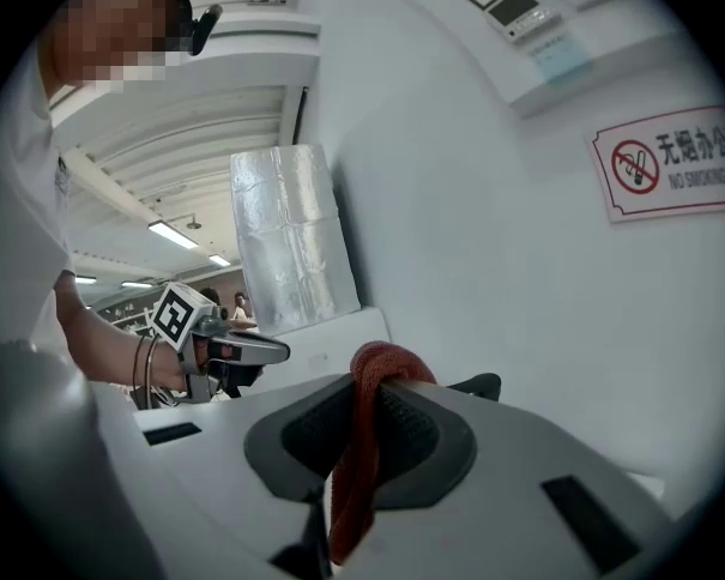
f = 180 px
**Question:** Find the depth of the cloth. Round it. Don't use digits.
**Answer:** nine centimetres

**Question:** dist point 301,263 to point 211,367? Round it. Don't use digits.
**Answer:** forty-four centimetres

**Question:** What depth would a depth sensor at the camera report for point 501,197? Round it. Don't use digits.
**Answer:** twenty-three centimetres

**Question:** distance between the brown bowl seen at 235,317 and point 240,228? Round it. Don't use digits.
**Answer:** can't see any brown bowl

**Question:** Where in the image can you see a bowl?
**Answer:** can't see any bowl

